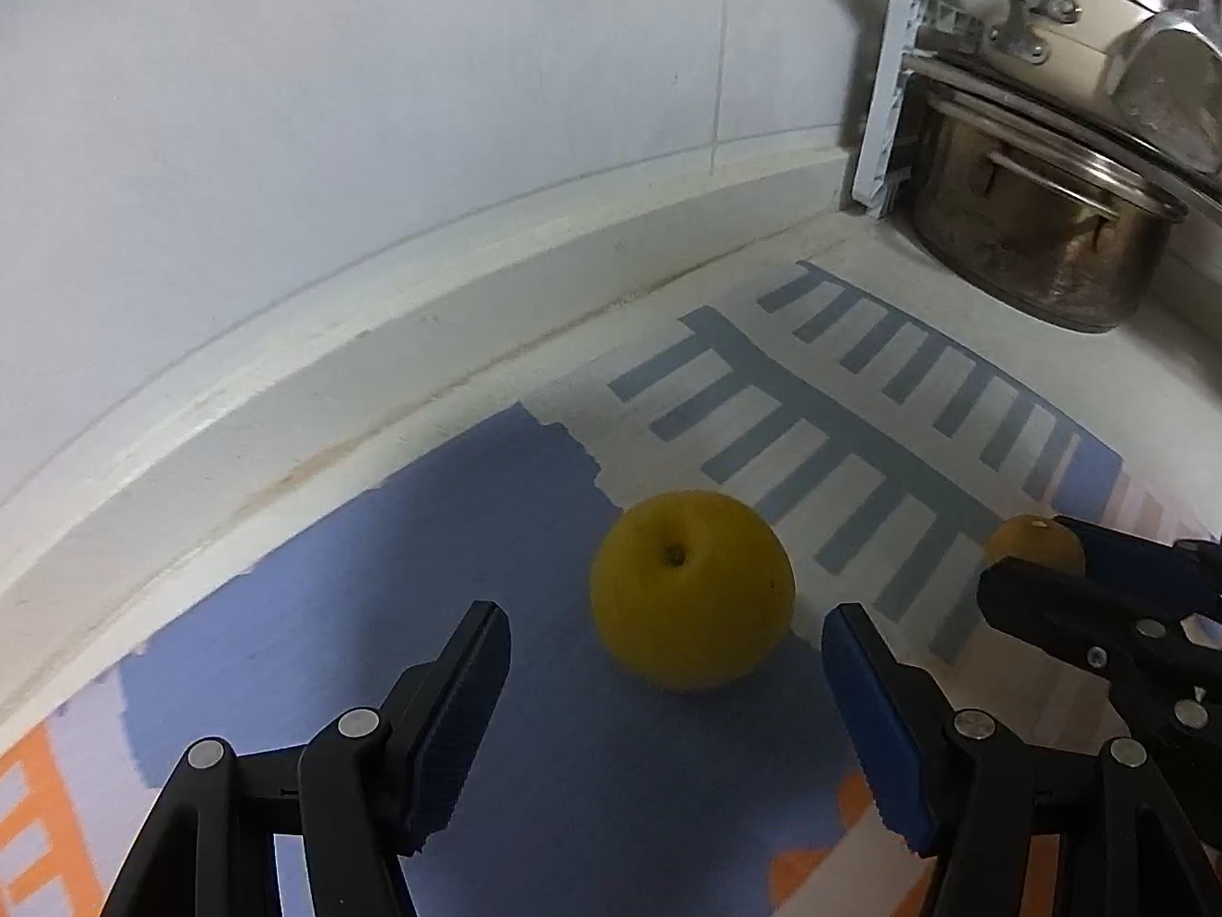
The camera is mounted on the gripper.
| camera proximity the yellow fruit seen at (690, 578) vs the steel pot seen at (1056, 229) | The yellow fruit |
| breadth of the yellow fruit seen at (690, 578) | 5 centimeters |
